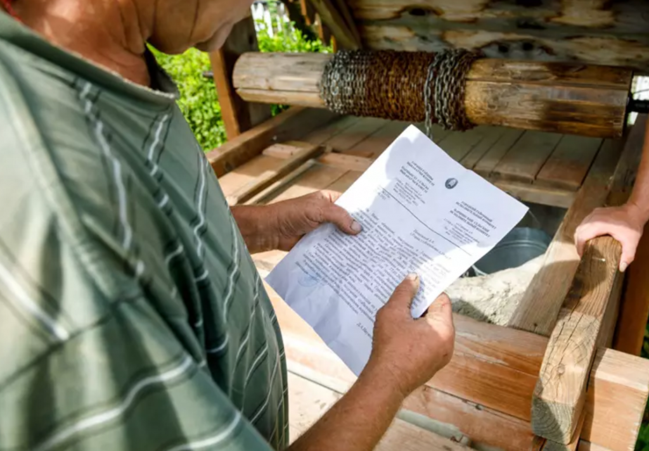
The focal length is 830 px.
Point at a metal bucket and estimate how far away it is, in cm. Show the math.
Position in the image: (513, 250)
Endpoints: (474, 270), (546, 234)
Size in the image = √((546 − 474)² + (270 − 234)²) = 80 px
True size ≈ 18.9 cm
Depth = focal length × true size ÷ size in the image = 830 × 18.9 ÷ 80 = 196.1 cm
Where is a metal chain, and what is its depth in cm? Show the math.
Position in the image: (399, 85)
Endpoints: (321, 82), (464, 89)
Size in the image = √((464 − 321)² + (89 − 82)²) = 143 px
True size ≈ 31.4 cm
Depth = focal length × true size ÷ size in the image = 830 × 31.4 ÷ 143 = 182.3 cm
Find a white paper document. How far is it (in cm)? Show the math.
Position in the image: (393, 242)
Endpoints: (303, 317), (476, 175)
Size in the image = √((476 − 303)² + (317 − 175)²) = 224 px
True size ≈ 31.9 cm
Depth = focal length × true size ÷ size in the image = 830 × 31.9 ÷ 224 = 118.2 cm
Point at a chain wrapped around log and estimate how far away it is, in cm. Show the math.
Position in the image: (469, 89)
Endpoints: (233, 76), (625, 102)
Size in the image = √((625 − 233)² + (102 − 76)²) = 393 px
True size ≈ 83.3 cm
Depth = focal length × true size ÷ size in the image = 830 × 83.3 ÷ 393 = 175.9 cm
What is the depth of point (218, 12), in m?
0.944
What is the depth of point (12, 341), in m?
0.817
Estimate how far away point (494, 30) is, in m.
1.969
